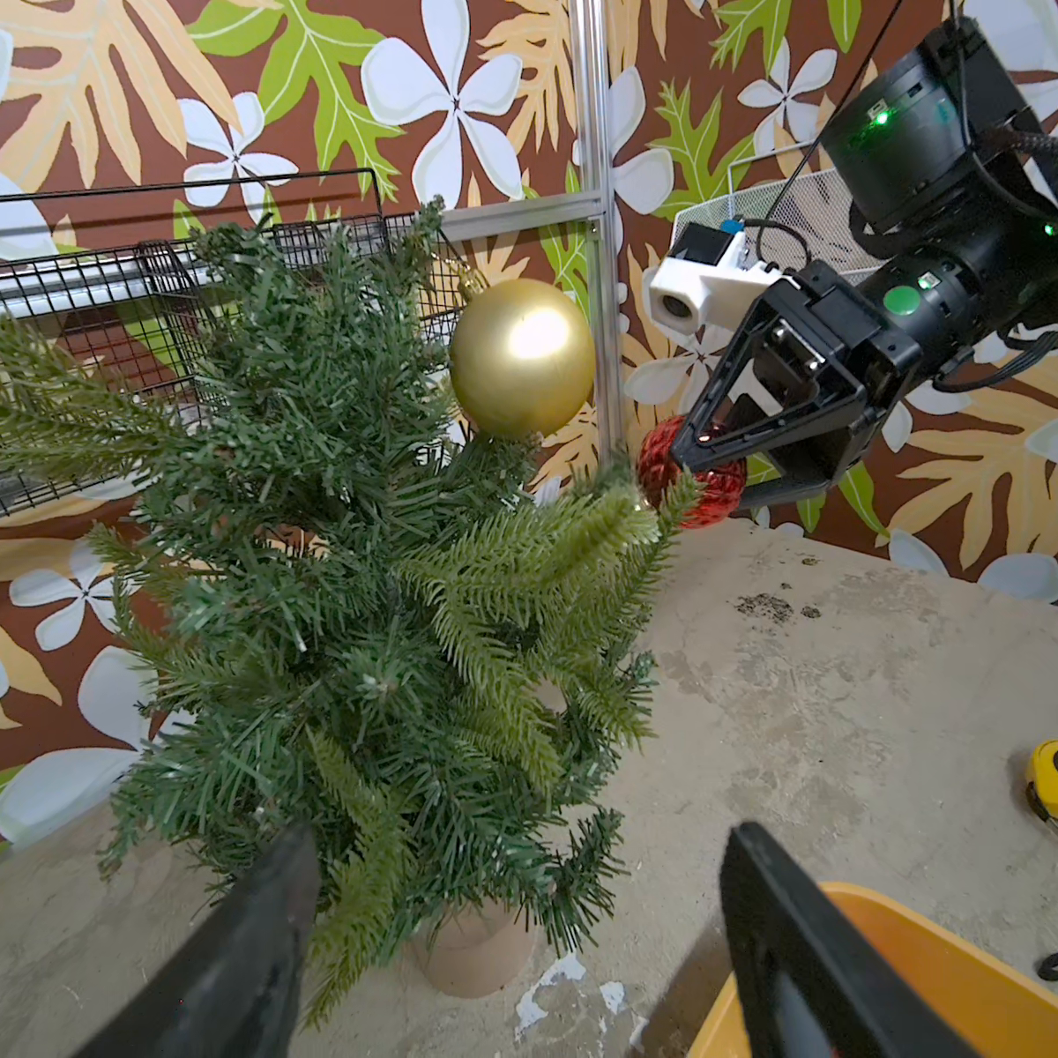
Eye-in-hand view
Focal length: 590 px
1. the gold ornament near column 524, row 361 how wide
roughly 5.4 centimetres
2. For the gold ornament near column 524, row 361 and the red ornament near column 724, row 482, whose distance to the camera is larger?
the red ornament
